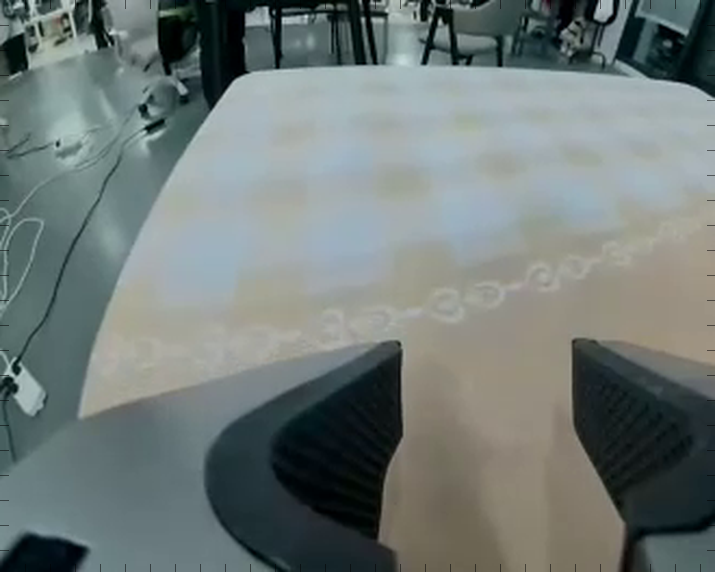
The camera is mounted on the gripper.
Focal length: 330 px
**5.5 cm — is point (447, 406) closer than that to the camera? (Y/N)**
N

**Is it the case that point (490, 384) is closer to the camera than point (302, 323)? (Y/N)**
Y

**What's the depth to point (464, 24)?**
approximately 109.1 cm

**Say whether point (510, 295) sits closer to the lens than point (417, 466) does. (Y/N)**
N

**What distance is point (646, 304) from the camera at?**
approximately 13.1 cm

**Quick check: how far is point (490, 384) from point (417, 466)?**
approximately 4.3 cm

